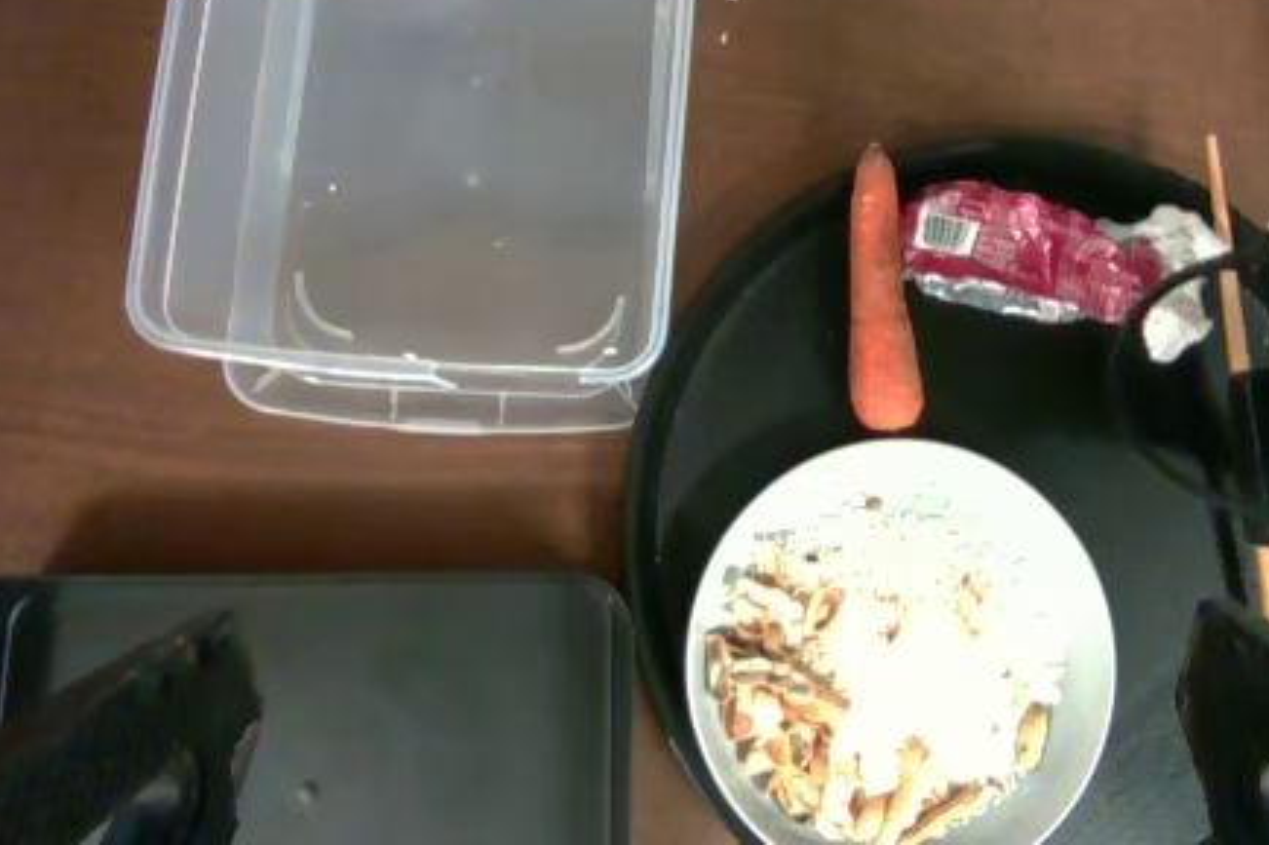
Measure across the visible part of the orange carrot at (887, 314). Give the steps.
True size ≈ 12.3 cm
Endpoints: (887, 159), (887, 431)
Size in pixels = 431 − 159 = 272 px
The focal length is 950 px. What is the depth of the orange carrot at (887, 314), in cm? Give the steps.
Depth = focal length × true size / size in pixels = 950 × 12.3 / 272 = 43.0 cm
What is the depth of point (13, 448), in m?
0.410
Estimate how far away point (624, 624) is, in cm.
40.5
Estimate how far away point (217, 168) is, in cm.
37.1
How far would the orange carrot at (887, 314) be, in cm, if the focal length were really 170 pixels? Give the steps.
Depth = focal length × true size / size in pixels = 170 × 12.3 / 272 = 7.7 cm
